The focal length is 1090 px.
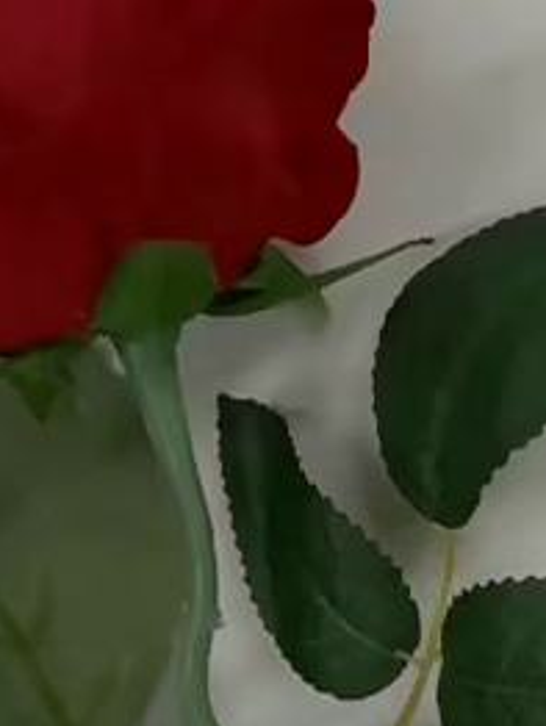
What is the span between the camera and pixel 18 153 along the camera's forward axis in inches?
5.36

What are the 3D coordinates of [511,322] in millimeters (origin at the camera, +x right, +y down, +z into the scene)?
(37, -6, 168)

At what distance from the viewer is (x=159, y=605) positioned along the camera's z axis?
201mm

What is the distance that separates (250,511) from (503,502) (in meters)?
0.045

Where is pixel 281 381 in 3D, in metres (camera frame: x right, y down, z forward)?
(0.002, 0.003, 0.199)

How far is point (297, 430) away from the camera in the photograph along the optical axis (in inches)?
7.82

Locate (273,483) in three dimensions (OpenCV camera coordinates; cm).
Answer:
(0.0, 2.1, 18.6)

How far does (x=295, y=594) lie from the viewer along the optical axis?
0.179 metres

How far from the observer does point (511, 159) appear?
0.191 metres

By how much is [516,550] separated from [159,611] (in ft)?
0.217

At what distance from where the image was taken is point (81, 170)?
13.5cm

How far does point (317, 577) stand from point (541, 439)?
49 mm

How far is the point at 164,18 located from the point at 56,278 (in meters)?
0.035

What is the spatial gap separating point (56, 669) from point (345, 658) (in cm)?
6.1

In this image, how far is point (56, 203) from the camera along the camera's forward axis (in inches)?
5.37

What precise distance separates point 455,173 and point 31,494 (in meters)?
0.096

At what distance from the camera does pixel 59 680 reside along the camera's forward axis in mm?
205

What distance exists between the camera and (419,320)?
0.183 meters
